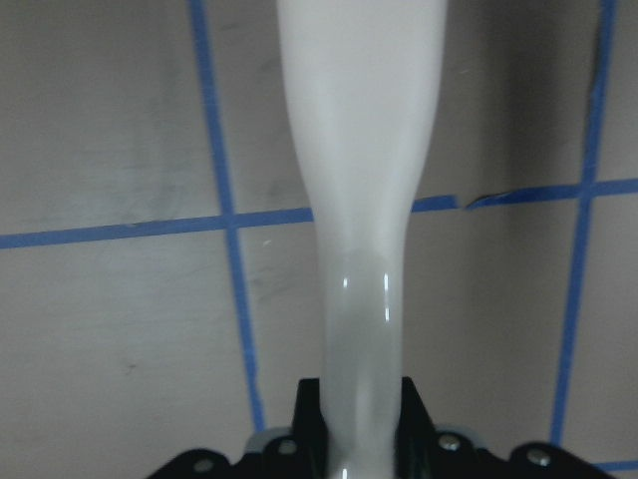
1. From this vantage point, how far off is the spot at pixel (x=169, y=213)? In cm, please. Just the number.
31.4
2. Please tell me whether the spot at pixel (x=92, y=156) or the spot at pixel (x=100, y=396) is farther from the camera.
spot at pixel (x=100, y=396)
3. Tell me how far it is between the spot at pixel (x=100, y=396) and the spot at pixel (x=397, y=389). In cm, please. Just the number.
32.5
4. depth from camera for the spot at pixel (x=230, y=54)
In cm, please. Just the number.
27.8
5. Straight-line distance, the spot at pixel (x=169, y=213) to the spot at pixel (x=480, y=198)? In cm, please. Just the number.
20.9
